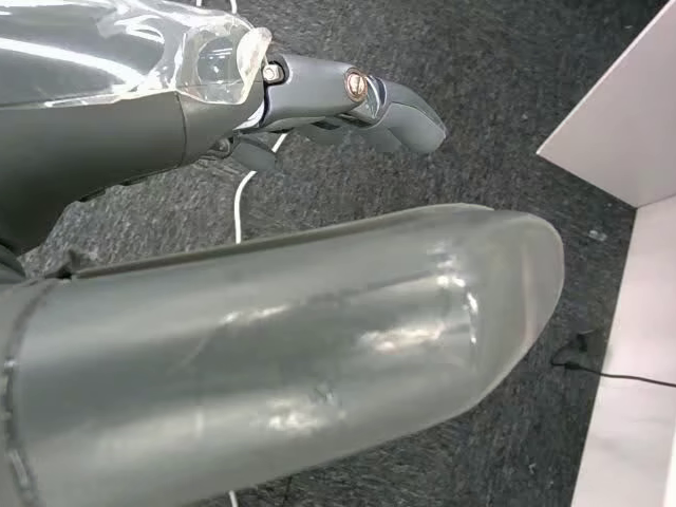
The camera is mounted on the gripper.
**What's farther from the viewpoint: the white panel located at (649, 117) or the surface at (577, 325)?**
The surface at (577, 325).

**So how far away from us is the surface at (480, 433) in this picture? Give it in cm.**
About 85.7cm.

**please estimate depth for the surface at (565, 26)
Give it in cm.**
About 111.8cm.

